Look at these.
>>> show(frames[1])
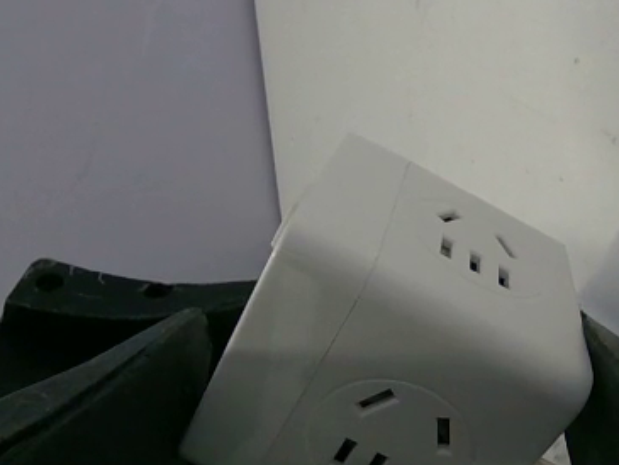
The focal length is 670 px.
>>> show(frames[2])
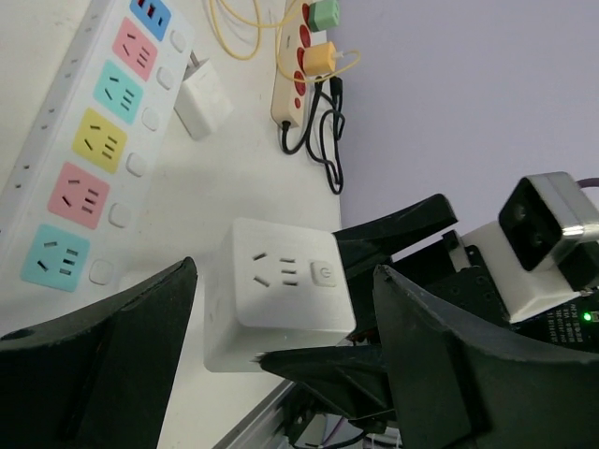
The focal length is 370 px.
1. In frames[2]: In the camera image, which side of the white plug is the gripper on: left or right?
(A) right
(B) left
A
